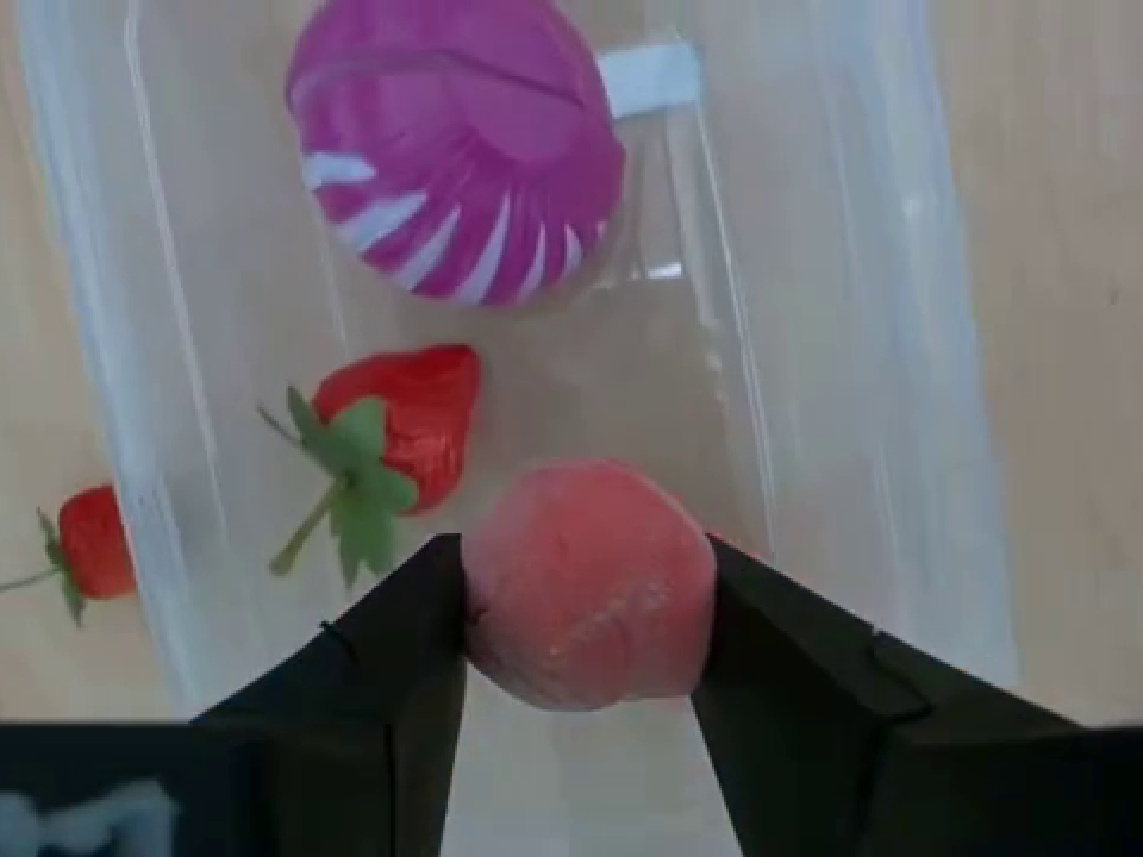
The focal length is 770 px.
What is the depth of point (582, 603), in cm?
8.5
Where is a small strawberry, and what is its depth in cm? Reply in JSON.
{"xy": [398, 429], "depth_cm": 13.2}
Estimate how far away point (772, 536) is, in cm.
15.3
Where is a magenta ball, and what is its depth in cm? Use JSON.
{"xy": [456, 146], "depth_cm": 11.0}
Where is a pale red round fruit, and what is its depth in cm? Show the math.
Position in the image: (586, 584)
Edges: (584, 459), (597, 709)
Apparent span = √((597 - 584)² + (709 - 459)²) = 250 px
Physical span ≈ 3.0 cm
Depth = focal length × physical span / apparent span = 770 × 3.0 / 250 = 9.2 cm
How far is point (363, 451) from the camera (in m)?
0.132
